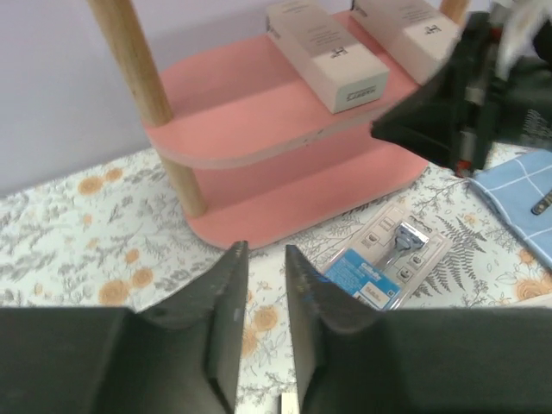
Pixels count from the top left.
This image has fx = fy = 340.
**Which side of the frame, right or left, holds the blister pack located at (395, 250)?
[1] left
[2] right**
[2] right

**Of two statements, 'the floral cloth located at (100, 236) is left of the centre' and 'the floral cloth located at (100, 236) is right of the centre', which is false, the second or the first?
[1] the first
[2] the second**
[2] the second

